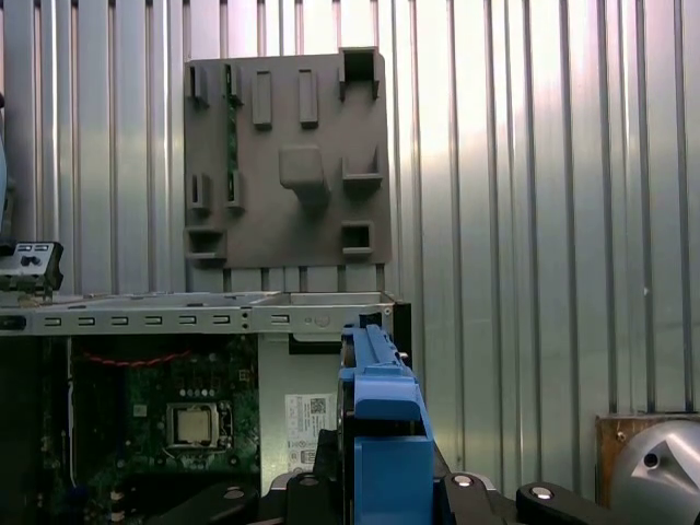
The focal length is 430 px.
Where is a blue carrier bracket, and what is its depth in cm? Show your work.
Position in the image: (395, 432)
Opposite edges: (357, 428), (428, 421)
Apparent size = sqrt((428 - 357)**2 + (428 - 421)**2) = 71 px
Physical size ~ 1.9 cm
Distance = focal length * physical size / apparent size = 430 * 1.9 / 71 = 11.5 cm
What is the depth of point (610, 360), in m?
0.444
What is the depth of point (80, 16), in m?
0.451
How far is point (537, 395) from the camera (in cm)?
44.4
